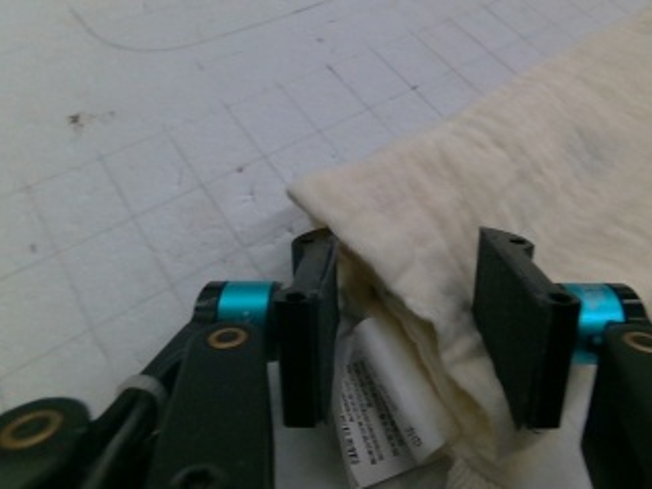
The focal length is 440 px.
Please tell me the depth of the white care label at pixel [382, 402] as seen from the camera. Measure in centimetres. Round it.

9 cm

please estimate depth for pixel [430, 314]
Measure in centimetres. Round it.

9 cm

How far are pixel [416, 451] and the white care label at pixel [382, 402] from each other in centimetres? Round it.

1 cm

which is deeper pixel [339, 86] or pixel [237, 182]

pixel [339, 86]

